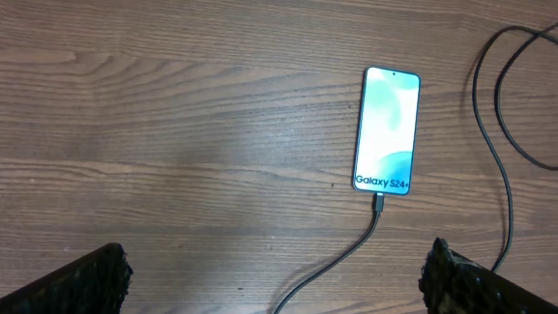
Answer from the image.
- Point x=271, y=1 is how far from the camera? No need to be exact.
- 39cm or so.
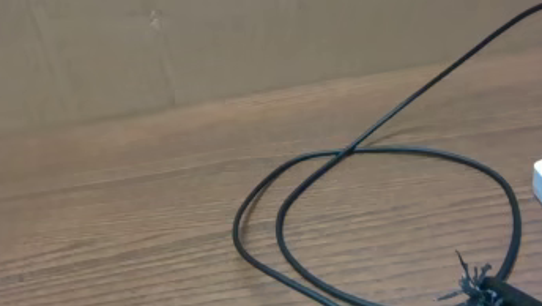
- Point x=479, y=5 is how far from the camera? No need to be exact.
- 59cm or so.
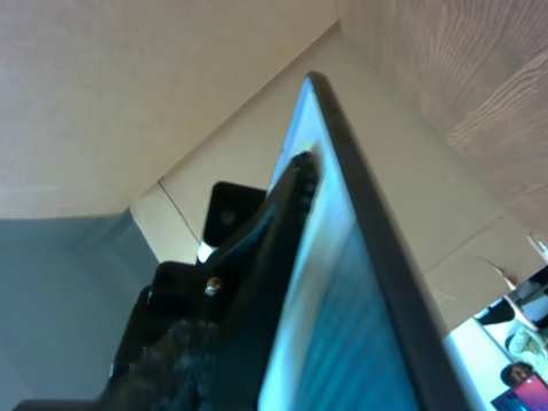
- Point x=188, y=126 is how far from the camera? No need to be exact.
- 88cm or so.
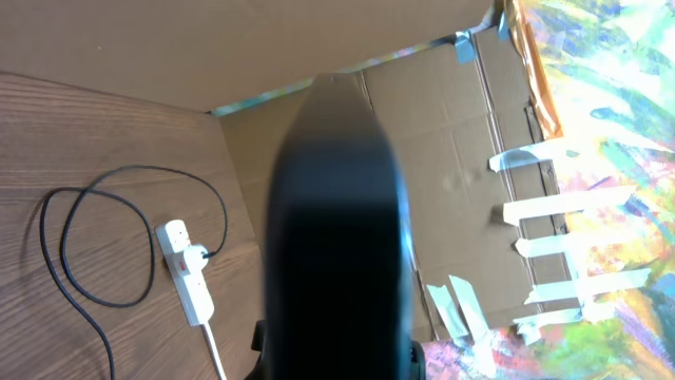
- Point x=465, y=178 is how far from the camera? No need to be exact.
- 94cm or so.
